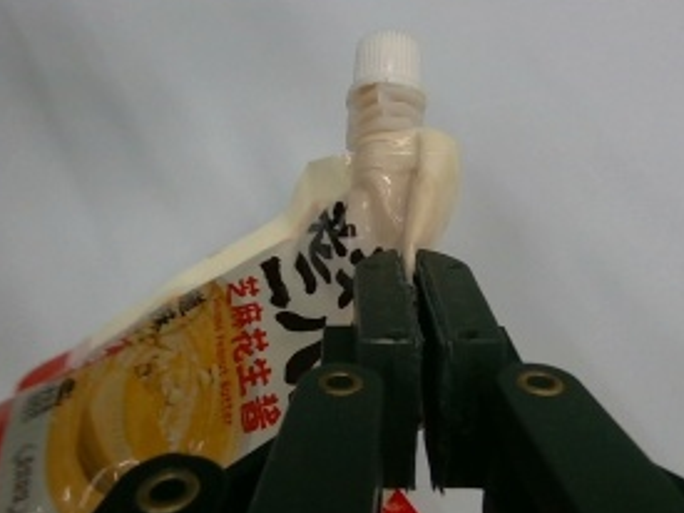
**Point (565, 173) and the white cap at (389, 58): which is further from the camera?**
point (565, 173)

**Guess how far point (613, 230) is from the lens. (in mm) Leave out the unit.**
217

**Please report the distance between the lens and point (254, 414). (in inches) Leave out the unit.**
3.8

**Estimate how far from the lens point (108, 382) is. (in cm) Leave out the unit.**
13.4

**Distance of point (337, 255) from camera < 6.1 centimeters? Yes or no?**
No

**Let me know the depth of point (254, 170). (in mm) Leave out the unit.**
217

